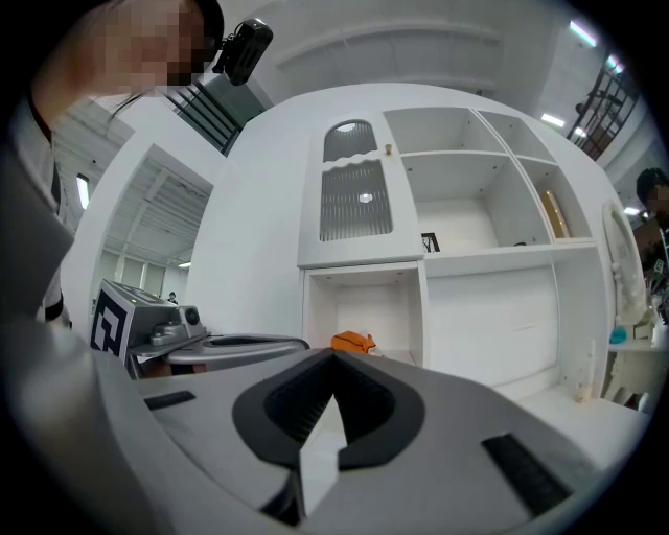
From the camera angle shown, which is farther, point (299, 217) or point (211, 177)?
point (211, 177)

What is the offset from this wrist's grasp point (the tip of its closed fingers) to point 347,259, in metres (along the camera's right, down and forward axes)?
(0.035, -0.068, 0.250)

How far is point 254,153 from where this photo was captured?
1.180 metres

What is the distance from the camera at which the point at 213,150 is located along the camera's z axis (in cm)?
126.4

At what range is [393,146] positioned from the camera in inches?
15.47

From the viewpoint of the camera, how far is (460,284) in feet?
1.512

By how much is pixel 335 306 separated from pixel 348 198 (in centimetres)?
36.1

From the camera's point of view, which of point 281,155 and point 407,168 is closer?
point 407,168

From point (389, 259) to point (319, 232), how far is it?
0.610 ft

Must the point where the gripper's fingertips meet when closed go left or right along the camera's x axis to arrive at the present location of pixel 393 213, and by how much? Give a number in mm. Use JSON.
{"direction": "right", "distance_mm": 142}

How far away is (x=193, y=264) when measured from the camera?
107.1 cm

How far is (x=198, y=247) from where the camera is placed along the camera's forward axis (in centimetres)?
111.3

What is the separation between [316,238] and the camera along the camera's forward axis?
1.297 feet

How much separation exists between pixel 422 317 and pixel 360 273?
0.170 meters

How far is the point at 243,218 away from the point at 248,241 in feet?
0.706

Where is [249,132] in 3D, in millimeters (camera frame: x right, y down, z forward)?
(-1085, -1695, 1485)

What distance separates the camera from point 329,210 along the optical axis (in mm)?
406

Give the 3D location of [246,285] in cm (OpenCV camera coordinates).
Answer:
(-47.6, 10.3, 77.5)

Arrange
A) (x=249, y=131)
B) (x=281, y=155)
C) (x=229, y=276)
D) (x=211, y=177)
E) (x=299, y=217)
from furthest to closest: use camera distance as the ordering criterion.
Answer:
(x=249, y=131)
(x=211, y=177)
(x=281, y=155)
(x=229, y=276)
(x=299, y=217)

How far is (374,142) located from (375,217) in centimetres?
28.8

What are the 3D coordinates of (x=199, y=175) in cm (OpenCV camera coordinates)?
(-136.9, -92.0, 115.9)

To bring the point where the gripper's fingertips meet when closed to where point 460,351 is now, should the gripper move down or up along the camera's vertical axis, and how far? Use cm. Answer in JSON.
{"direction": "down", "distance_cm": 23.1}

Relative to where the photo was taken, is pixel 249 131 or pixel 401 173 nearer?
pixel 401 173

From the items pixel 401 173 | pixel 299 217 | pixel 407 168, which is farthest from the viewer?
pixel 299 217

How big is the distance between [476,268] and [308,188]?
1.834ft

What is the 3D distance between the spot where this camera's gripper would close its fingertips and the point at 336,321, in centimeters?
46.8

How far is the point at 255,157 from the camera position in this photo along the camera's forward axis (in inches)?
44.89
